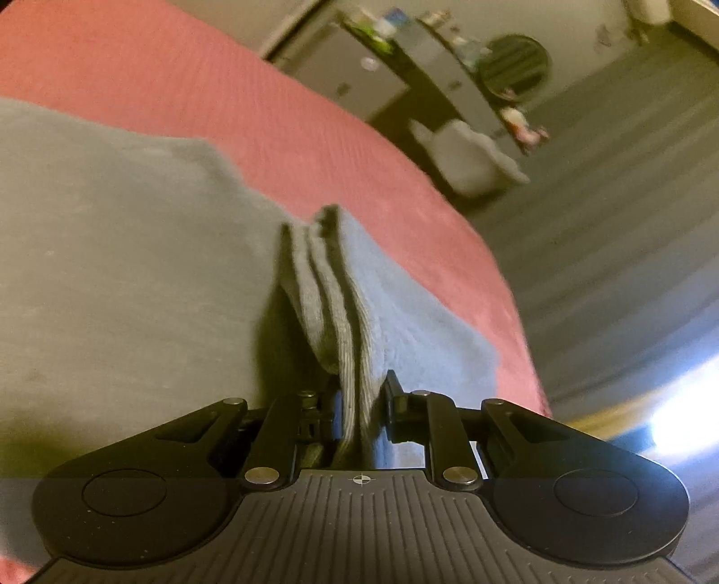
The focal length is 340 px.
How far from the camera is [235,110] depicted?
0.287m

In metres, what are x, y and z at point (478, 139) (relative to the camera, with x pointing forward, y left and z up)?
(1.281, -0.492, 0.678)

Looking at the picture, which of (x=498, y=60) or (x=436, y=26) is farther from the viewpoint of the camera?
(x=498, y=60)

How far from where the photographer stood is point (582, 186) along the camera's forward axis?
135.3cm

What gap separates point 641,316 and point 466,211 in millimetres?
1147

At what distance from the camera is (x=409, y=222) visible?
502mm

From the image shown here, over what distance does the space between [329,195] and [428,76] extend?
125.4 centimetres

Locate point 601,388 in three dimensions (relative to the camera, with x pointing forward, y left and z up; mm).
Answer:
(1082, -960, -369)

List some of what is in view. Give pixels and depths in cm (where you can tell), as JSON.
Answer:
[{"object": "round fan", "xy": [512, 62], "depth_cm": 144.4}, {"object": "pants", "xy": [332, 314]}, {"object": "grey striped floor", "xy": [606, 202], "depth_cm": 124.4}, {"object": "red ribbed bedspread", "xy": [269, 117], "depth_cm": 32.7}]

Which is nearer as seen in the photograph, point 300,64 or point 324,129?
point 324,129

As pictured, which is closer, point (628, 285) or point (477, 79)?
point (628, 285)

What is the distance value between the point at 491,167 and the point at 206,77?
1.355 m

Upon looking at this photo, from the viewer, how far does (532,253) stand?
1488 millimetres

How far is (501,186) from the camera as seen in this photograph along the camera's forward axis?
4.903 feet

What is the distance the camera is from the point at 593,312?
3.916 ft

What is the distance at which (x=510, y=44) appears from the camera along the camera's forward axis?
133.9 cm

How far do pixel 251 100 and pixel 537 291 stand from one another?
1.456 meters

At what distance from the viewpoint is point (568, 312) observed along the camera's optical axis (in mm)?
1279
